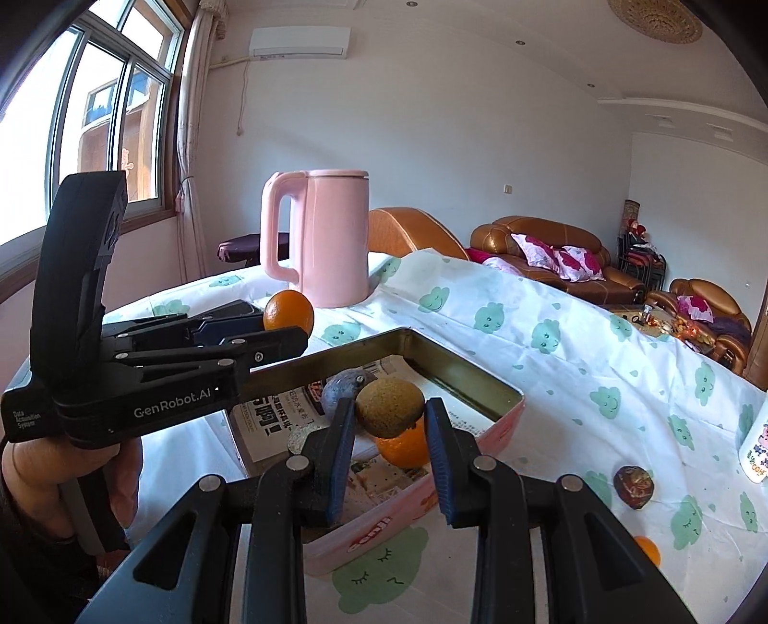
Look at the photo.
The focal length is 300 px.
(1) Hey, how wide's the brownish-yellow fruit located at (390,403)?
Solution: 1 inch
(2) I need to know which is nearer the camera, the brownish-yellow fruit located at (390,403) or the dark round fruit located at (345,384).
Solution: The brownish-yellow fruit
